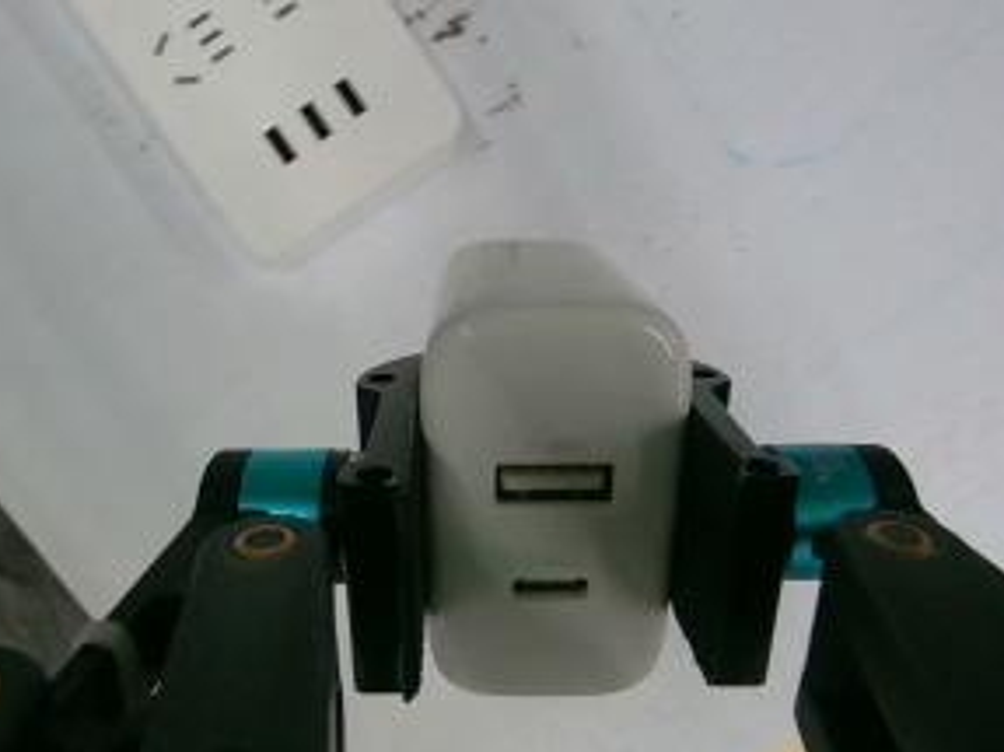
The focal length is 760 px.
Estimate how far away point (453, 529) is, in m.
0.096
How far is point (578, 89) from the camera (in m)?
0.286
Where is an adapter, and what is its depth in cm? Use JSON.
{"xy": [557, 365], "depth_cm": 8.9}
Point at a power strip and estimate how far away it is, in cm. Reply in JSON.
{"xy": [288, 89], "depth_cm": 25.1}
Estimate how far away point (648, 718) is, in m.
0.312
